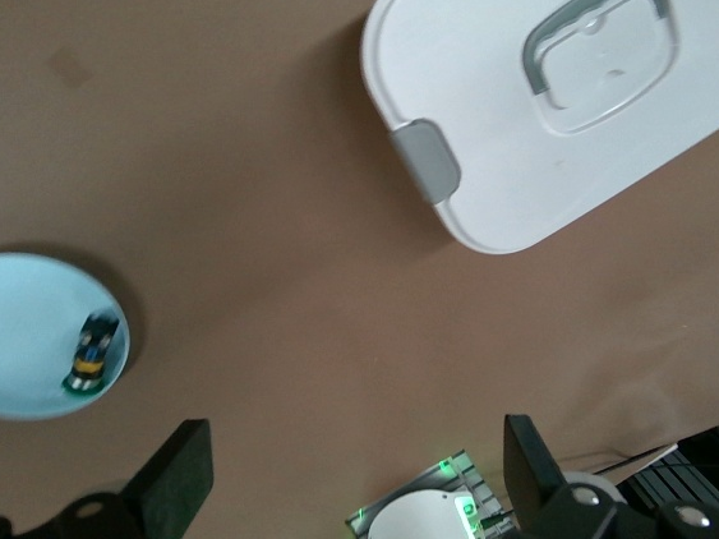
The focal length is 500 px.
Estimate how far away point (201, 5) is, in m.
0.434
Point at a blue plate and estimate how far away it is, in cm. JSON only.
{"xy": [26, 336], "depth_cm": 50.0}
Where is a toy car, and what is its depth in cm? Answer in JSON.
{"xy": [92, 351], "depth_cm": 48.5}
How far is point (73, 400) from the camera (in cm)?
52.4
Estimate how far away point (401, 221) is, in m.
0.556
